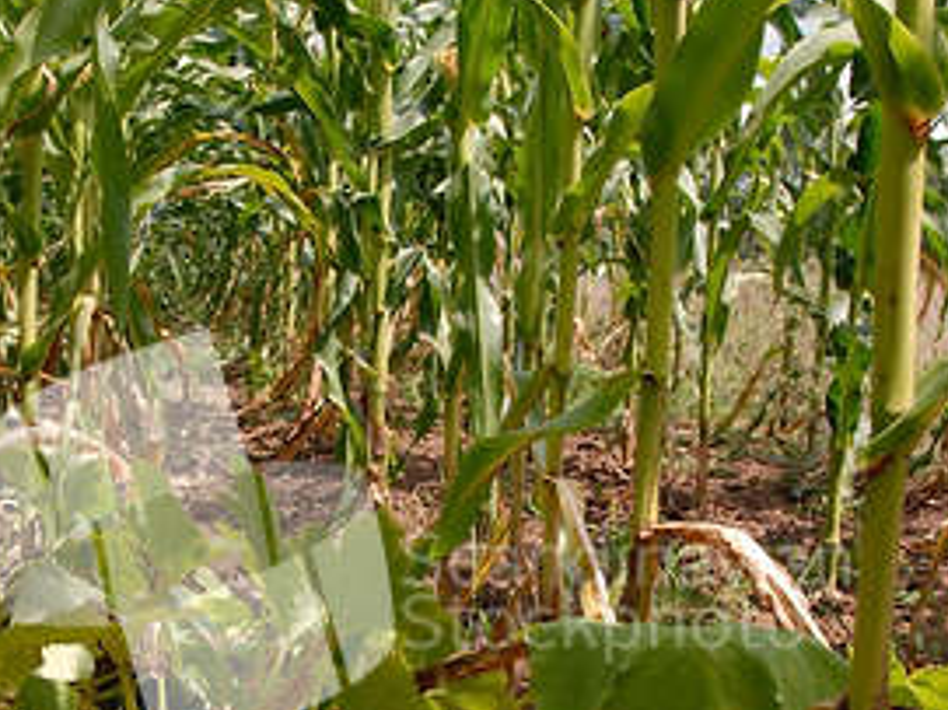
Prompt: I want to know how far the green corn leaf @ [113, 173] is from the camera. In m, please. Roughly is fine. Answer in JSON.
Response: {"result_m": 1.9}

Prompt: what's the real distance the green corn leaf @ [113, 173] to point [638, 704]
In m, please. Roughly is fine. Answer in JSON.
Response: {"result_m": 1.0}

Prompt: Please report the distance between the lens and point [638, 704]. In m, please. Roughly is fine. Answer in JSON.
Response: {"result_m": 1.3}

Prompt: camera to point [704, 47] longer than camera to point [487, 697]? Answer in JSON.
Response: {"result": false}

